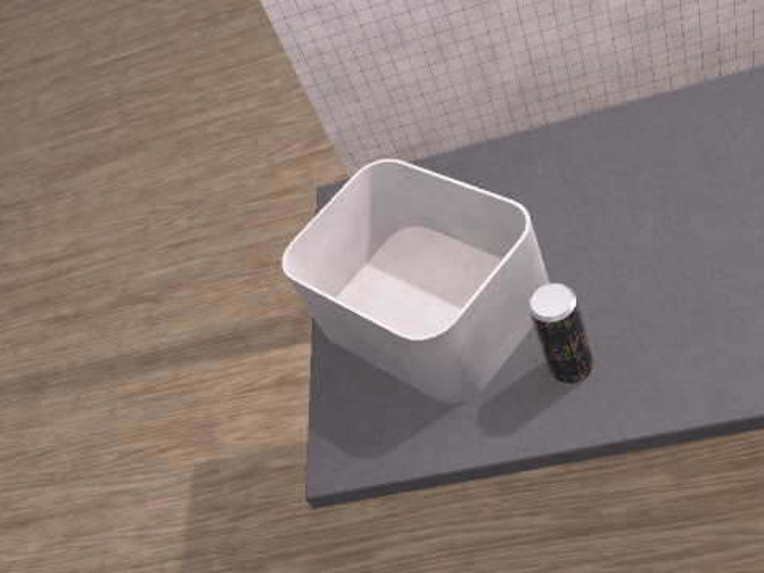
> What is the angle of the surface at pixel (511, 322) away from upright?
0 deg
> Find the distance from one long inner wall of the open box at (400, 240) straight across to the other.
8.5 inches
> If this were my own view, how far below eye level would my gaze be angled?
46 deg
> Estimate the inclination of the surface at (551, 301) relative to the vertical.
90 deg
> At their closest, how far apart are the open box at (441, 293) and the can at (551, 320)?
2.0 inches
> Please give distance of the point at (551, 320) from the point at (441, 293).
10.4 inches
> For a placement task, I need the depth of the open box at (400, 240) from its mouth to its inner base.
5.3 inches
